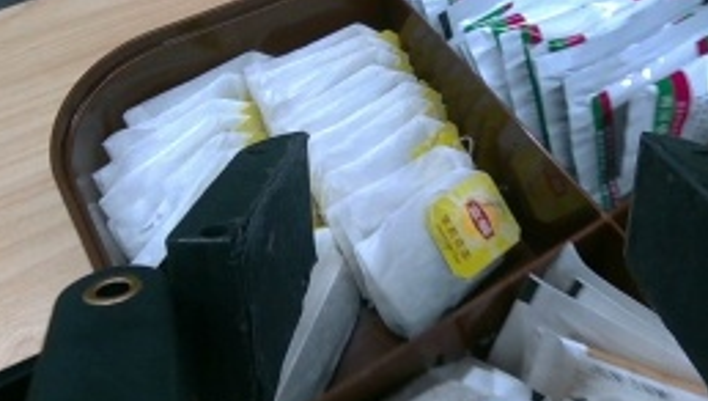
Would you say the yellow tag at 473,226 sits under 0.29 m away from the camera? yes
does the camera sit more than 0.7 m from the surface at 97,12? no
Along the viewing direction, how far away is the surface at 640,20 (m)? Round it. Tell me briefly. Roughly 0.19 m from the viewpoint.
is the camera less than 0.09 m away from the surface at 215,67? no
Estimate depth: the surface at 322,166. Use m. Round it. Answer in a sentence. The surface at 322,166 sits about 0.19 m away.
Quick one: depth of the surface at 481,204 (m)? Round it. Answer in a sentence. It's about 0.20 m away.
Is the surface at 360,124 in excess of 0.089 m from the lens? yes
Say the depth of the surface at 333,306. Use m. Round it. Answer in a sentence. It's 0.19 m away.
